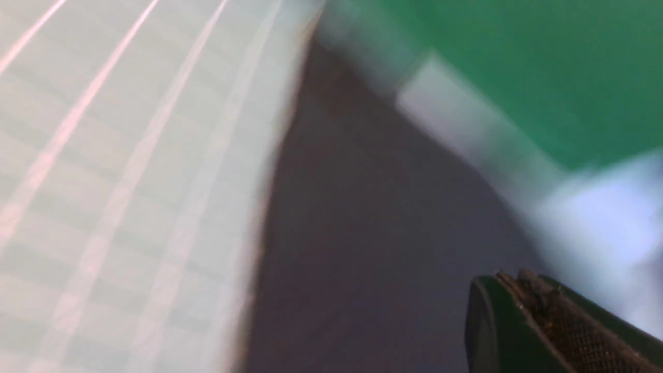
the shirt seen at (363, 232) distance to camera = 42.5 cm
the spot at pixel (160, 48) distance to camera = 35.3 cm
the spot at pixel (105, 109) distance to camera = 31.1 cm
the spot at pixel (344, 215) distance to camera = 41.7 cm
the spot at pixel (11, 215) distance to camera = 26.0 cm
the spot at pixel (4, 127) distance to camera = 27.0 cm
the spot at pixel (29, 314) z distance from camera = 25.2 cm
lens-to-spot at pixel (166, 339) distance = 29.2 cm
